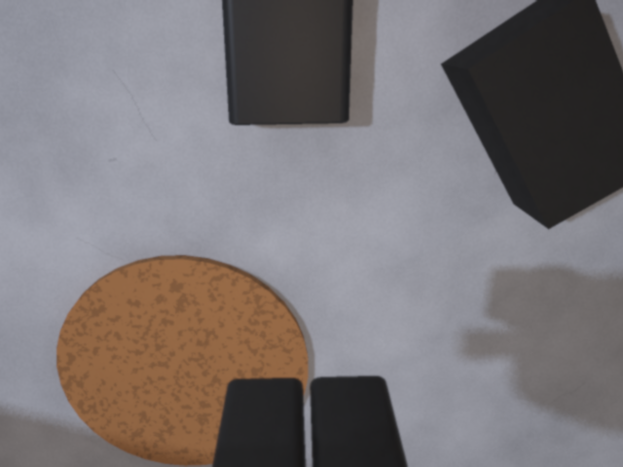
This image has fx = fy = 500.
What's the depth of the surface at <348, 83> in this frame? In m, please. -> About 0.157 m.
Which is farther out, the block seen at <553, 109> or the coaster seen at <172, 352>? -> The coaster.
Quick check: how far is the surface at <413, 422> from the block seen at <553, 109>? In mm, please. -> About 147 mm.
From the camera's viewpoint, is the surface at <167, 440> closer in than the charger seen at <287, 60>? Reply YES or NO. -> NO.
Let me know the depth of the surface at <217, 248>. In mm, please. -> About 189 mm.
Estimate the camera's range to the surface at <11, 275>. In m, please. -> About 0.187 m.
